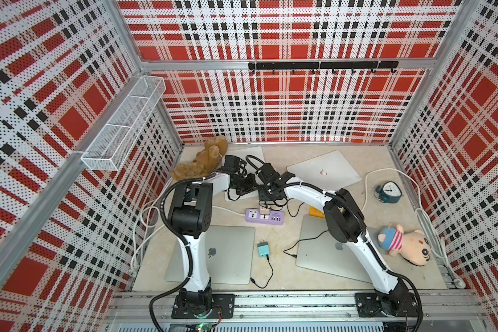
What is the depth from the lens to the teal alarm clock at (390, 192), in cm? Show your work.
Physical size ≈ 9.6 cm
Edges: (384, 182), (395, 202)
Size in pixels = √((395 − 384)² + (202 − 182)²) = 23 px
Focal length ≈ 230 px
Depth = focal length × physical size ÷ size in pixels = 230 × 9.6 ÷ 23 = 96.0 cm
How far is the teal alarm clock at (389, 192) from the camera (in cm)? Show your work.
Physical size ≈ 10.0 cm
Edges: (379, 198), (399, 187)
Size in pixels = √((399 − 379)² + (198 − 187)²) = 23 px
Depth = focal length × physical size ÷ size in pixels = 230 × 10.0 ÷ 23 = 100.0 cm
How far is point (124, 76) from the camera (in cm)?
84.2
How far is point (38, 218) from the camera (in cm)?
50.4
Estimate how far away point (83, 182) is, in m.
0.66
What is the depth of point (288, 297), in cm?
77.8
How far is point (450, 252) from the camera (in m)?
0.88
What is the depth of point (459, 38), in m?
0.82
